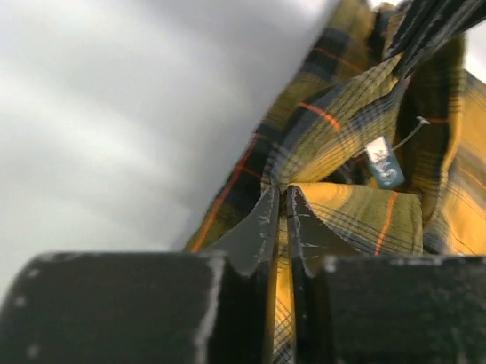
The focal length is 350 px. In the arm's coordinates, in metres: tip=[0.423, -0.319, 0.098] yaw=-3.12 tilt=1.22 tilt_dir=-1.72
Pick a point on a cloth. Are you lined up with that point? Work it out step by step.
Cloth: pixel (464, 200)
Going straight down, the gripper lands at: (232, 211)
Error right in the image ≈ 0.166 m
Error up in the image ≈ 0.013 m
Image right, in the arm's axes = (cos(yaw), sin(yaw)) = (cos(-3.12), sin(-3.12)) = (-1.000, -0.022)
Image up, in the arm's axes = (-sin(yaw), cos(yaw)) = (0.022, -1.000)
Move = error right * image right + error up * image up = 0.166 * (-1.000, -0.022) + 0.013 * (0.022, -1.000) = (-0.166, -0.017) m
Goal = tip + move = (0.423, -0.319) + (-0.166, -0.017) = (0.257, -0.336) m
Length of the move = sqrt((-0.166)^2 + (-0.017)^2) = 0.167 m
Lined up (within 0.02 m)? 0.167 >= 0.02, so no
